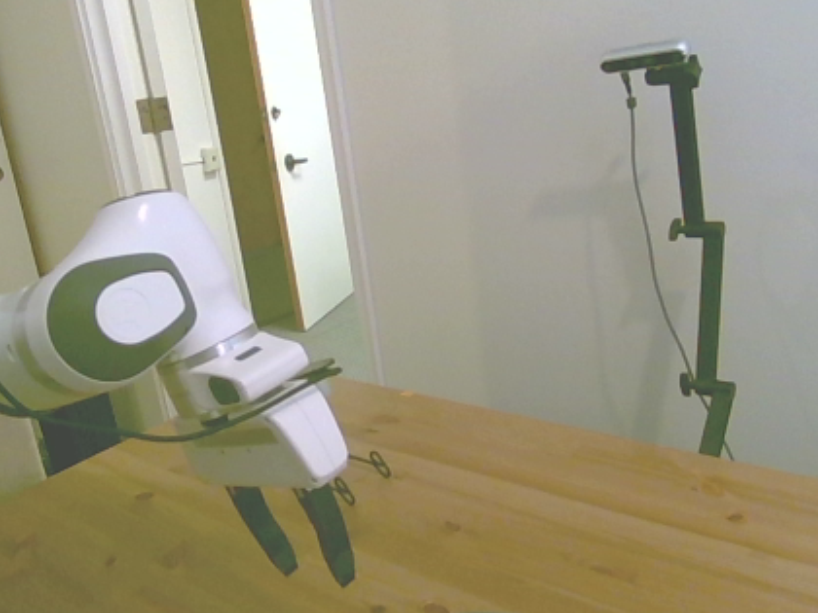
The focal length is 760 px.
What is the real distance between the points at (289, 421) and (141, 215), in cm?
19.1
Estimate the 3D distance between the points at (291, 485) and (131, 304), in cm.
19.5
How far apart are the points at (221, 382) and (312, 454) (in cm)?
8.7
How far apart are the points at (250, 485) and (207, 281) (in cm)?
20.1
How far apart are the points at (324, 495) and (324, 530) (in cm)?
2.8
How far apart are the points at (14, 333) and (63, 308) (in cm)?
5.7
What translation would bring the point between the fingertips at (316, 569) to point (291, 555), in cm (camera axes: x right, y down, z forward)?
-2.6, 0.0, 3.1
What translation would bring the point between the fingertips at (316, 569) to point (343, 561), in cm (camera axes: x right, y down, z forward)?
2.6, -2.1, -3.9
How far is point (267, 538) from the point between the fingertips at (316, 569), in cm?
5.3
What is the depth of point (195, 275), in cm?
58.8
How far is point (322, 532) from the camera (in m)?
0.607
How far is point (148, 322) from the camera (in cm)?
53.1
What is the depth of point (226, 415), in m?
0.609
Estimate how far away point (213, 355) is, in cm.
59.1
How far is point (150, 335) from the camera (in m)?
0.529
